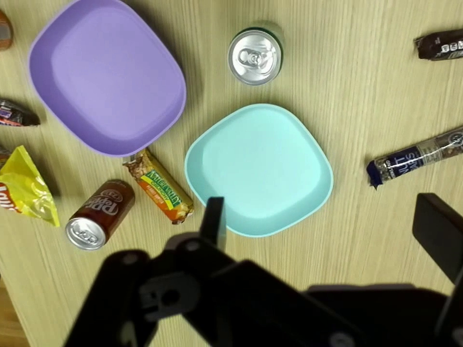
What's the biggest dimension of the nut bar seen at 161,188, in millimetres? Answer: ~119 mm
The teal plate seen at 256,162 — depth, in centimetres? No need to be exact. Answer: ~51 cm
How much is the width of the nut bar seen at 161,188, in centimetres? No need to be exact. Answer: ~4 cm
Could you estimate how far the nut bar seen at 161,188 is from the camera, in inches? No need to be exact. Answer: ~20 in
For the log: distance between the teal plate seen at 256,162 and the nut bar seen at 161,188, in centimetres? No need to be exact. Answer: ~14 cm
